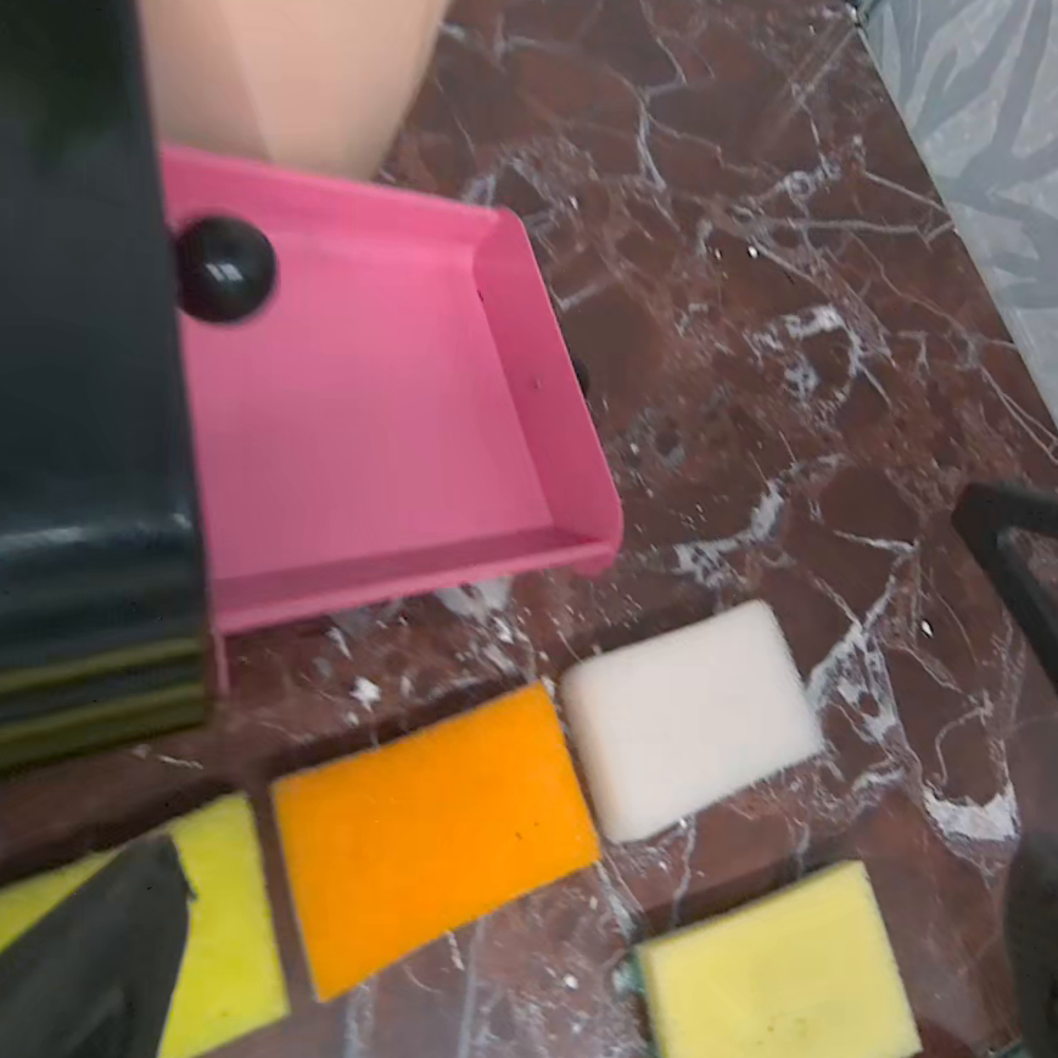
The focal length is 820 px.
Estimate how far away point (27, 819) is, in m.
0.29
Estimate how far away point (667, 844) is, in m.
0.37
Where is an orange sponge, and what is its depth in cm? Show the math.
Location: (435, 826)
Opposite edges: (292, 893), (578, 785)
Apparent size = sqrt((578 - 292)^2 + (893 - 785)^2) = 306 px
Physical size ≈ 11.4 cm
Distance = focal length * physical size / apparent size = 820 * 11.4 / 306 = 30.5 cm
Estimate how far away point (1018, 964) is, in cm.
9.3
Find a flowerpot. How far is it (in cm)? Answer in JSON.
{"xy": [289, 29], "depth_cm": 27.9}
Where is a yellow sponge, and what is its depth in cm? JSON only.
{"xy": [783, 1018], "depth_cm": 33.5}
